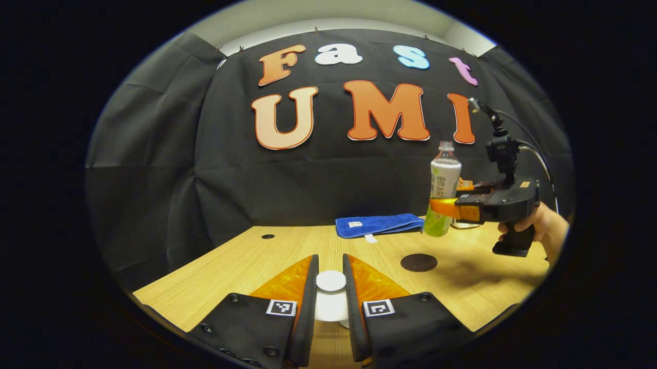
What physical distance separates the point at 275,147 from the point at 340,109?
0.346 m

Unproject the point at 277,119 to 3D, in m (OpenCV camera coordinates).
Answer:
(-0.237, -0.360, 0.680)

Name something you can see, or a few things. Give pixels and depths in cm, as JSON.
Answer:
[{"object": "folded blue towel", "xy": [380, 224], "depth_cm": 61.0}, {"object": "dark round coaster", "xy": [418, 262], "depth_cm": 33.7}, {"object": "white teacup lid", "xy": [331, 282], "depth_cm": 10.1}, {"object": "bench", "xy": [230, 266], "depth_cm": 35.2}]

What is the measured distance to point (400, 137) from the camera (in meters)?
0.610

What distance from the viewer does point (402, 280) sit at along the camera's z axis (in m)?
0.282

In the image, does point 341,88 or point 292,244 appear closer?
point 292,244

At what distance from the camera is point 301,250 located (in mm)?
504

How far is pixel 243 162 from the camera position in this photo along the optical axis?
696 mm

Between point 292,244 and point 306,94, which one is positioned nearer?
point 292,244

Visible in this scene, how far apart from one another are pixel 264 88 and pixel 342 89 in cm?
40.4

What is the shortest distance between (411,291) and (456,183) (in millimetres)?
256

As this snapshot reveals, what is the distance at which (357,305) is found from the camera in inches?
2.78

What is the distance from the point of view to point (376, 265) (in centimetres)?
37.1

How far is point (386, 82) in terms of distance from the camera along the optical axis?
0.573 meters

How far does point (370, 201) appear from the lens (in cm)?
69.0

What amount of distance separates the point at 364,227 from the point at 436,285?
40.2cm

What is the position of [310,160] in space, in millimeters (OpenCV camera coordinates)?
(-75, -131, 690)
